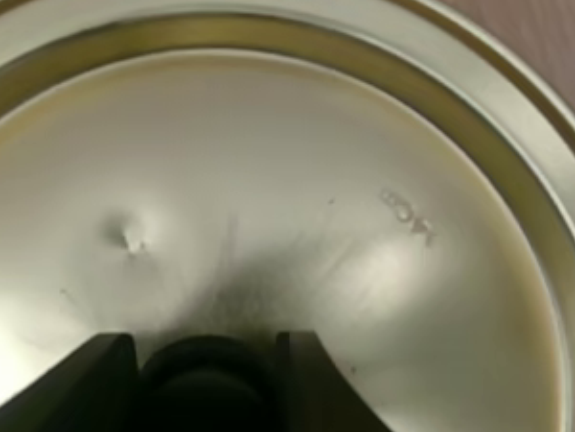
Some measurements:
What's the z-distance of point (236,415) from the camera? 11.7 cm
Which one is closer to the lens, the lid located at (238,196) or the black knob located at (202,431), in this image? the black knob
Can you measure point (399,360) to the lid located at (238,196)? 4.4 cm
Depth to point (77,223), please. 14.4 cm
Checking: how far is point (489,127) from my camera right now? 14.1 cm
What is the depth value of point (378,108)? 14.3 cm
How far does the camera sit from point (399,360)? 14.5 cm
